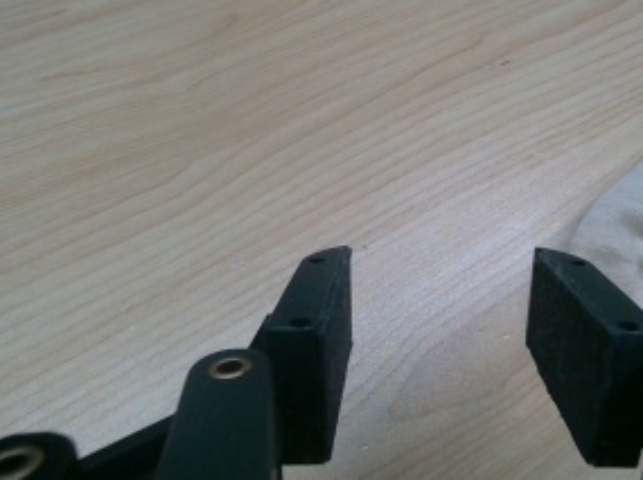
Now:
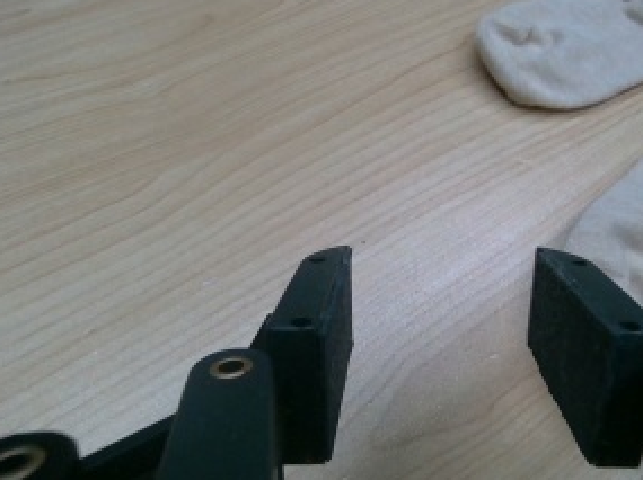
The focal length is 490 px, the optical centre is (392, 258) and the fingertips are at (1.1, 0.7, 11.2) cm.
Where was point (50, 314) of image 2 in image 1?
[90, 292]
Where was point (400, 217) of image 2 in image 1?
[418, 206]
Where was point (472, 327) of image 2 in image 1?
[486, 309]
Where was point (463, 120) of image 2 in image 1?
[479, 115]
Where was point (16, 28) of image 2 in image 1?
[53, 27]
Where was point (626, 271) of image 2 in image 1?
[633, 257]
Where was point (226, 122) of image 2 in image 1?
[252, 116]
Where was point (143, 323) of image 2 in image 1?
[176, 302]
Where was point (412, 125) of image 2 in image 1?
[429, 119]
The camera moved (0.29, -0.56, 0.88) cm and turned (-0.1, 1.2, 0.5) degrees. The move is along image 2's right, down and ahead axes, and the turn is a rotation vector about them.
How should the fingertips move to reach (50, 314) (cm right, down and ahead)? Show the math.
Match in image 1: (90, 292)
Lens distortion: small
Without the rotation = (90, 292) rotated by (0.1, -1.2, -0.5) degrees = (76, 294)
Disparity in x = 76 - 50 = 26 px
Pixels from centre = 76 - 392 = -316 px
Depth = (focal length × move right - pixels from centre × move ahead) / disparity = (490 × 0.29 - (-316) × 0.88) / 26 = (142.1 - (-278.08)) / 26 = 420.18 / 26 = 16.2 cm
Right of the camera = (x - centre x) × depth / focal length = (50 - 392) × 16.2 / 490 = -11.3 cm
Down from the camera = (y - centre y) × depth / focal length = (314 - 258) × 16.2 / 490 = 1.9 cm
From the fingertips = (right, down, depth) - fingertips = (-11.3, 1.9, 16.2) - (1.1, 0.7, 11.2) = (-12.4, 1.2, 5.0) cm
Between the fingers? no
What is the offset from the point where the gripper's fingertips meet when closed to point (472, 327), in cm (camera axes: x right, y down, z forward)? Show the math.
Match in image 1: (486, 309)
Lens distortion: small
Without the rotation = (486, 309) rotated by (0.1, -1.2, -0.5) degrees = (476, 307)
Disparity in y = 307 - 327 = -20 px
Pixels from centre = 307 - 258 = 49 px
Depth = (focal length × move down - pixels from centre × move ahead) / disparity = (490 × (-0.56) - 49 × 0.88) / (-20) = (-274.4 - 43.12) / (-20) = -317.52 / (-20) = 15.9 cm
Right of the camera = (x - centre x) × depth / focal length = (472 - 392) × 15.9 / 490 = 2.6 cm
Down from the camera = (y - centre y) × depth / focal length = (327 - 258) × 15.9 / 490 = 2.2 cm
From the fingertips = (right, down, depth) - fingertips = (2.6, 2.2, 15.9) - (1.1, 0.7, 11.2) = (1.5, 1.5, 4.7) cm
Between the fingers? no
